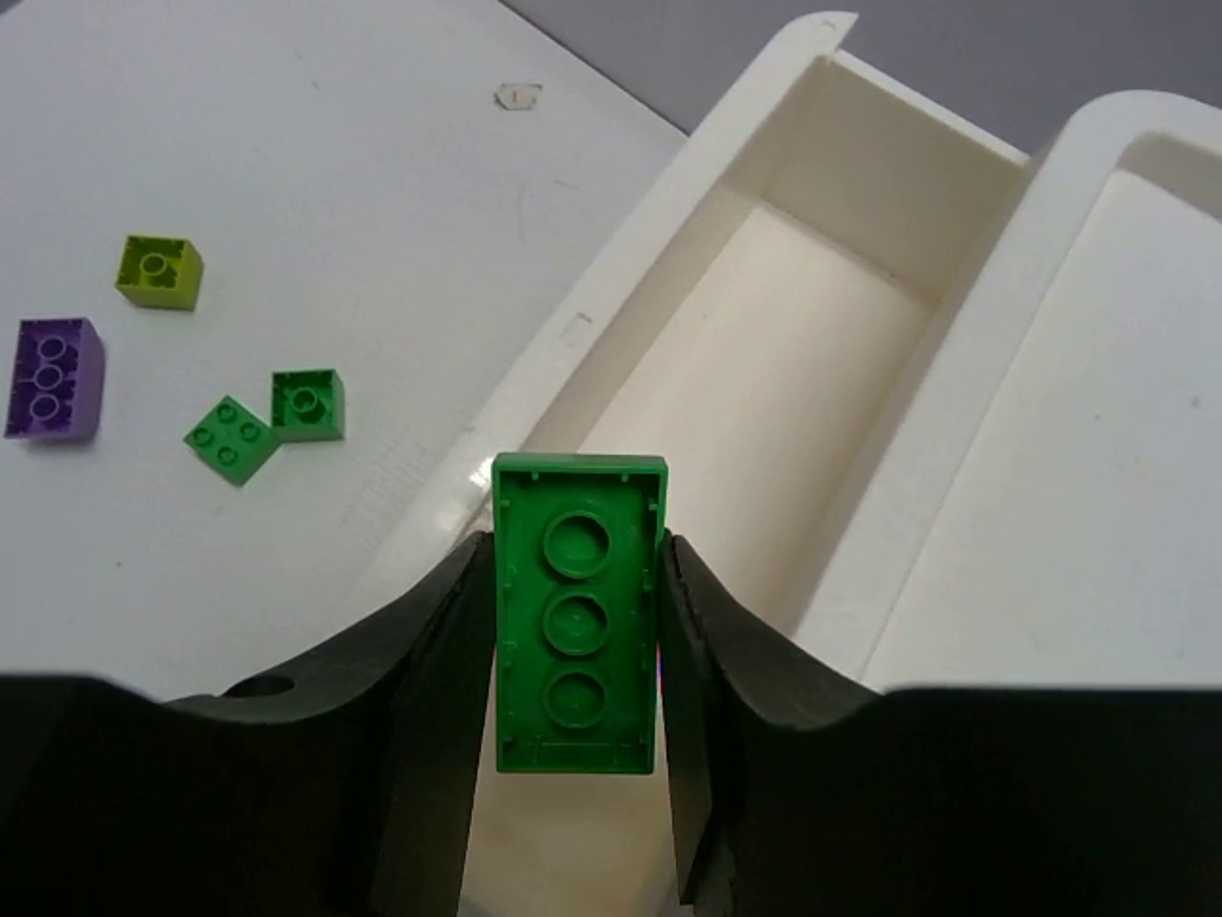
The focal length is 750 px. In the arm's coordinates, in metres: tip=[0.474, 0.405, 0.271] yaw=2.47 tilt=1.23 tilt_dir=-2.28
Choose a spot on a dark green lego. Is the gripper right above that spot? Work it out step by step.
Dark green lego: at (231, 438)
Spot straight below the gripper: (579, 552)
Error right in the image ~ -0.166 m
Error up in the image ~ 0.106 m
Image right, in the arm's axes = (cos(yaw), sin(yaw)) = (cos(2.47), sin(2.47)) = (-0.783, 0.622)
Image up, in the arm's axes = (-sin(yaw), cos(yaw)) = (-0.622, -0.783)
Move = error right * image right + error up * image up = -0.166 * (-0.783, 0.622) + 0.106 * (-0.622, -0.783) = (0.064, -0.186) m
New position = tip + move = (0.474, 0.405) + (0.064, -0.186) = (0.538, 0.219) m
Distance to move = sqrt(0.064**2 + (-0.186)**2) = 0.197 m
Lined up (within 0.02 m)? 0.197 >= 0.02, so no
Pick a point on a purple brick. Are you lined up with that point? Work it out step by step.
Purple brick: at (62, 358)
Spot straight below the gripper: (579, 552)
Error right in the image ~ -0.255 m
Error up in the image ~ 0.144 m
Image right, in the arm's axes = (cos(yaw), sin(yaw)) = (cos(2.47), sin(2.47)) = (-0.783, 0.622)
Image up, in the arm's axes = (-sin(yaw), cos(yaw)) = (-0.622, -0.783)
Move = error right * image right + error up * image up = -0.255 * (-0.783, 0.622) + 0.144 * (-0.622, -0.783) = (0.110, -0.271) m
New position = tip + move = (0.474, 0.405) + (0.110, -0.271) = (0.584, 0.134) m
Distance to move = sqrt(0.110**2 + (-0.271)**2) = 0.292 m
Lined up (within 0.02 m)? 0.292 >= 0.02, so no
